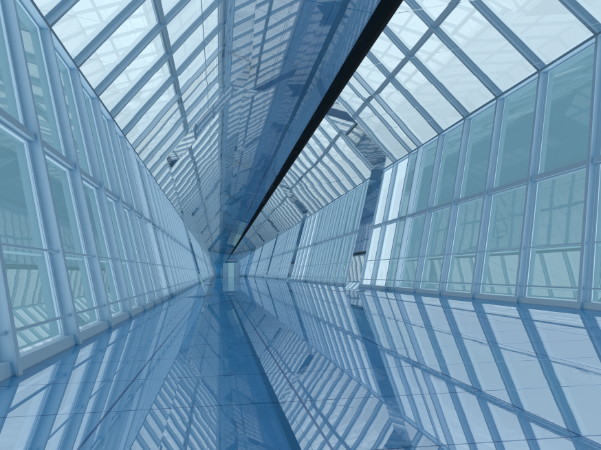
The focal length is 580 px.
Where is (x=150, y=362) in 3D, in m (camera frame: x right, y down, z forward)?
(-1.21, 1.06, 5.15)

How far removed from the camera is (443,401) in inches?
134

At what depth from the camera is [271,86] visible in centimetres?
1004

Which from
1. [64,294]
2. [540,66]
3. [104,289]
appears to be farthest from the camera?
[540,66]

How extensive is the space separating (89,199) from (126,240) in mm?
10127

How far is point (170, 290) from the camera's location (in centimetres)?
2049

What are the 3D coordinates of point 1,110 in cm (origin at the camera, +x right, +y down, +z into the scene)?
(-296, -109, 561)

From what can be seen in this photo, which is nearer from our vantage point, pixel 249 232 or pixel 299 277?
pixel 299 277

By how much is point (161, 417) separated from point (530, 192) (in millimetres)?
10074

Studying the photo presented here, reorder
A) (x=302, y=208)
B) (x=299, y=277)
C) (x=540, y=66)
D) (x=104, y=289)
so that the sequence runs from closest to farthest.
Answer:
(x=104, y=289) < (x=540, y=66) < (x=302, y=208) < (x=299, y=277)

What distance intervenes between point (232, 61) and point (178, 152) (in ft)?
29.9

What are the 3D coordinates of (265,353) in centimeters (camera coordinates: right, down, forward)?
(-30, 105, 549)

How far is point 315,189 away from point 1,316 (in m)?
21.9

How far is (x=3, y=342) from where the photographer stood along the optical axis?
468 cm

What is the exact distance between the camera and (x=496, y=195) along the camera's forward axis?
1380 inches

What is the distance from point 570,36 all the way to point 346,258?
38796mm

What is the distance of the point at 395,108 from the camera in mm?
12507

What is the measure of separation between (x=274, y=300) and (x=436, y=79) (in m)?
7.01

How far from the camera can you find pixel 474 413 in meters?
3.13

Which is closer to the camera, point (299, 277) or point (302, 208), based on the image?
point (302, 208)

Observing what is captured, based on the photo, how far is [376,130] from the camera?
14.7 m

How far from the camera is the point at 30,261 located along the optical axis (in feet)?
70.1

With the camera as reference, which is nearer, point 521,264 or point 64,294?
point 64,294
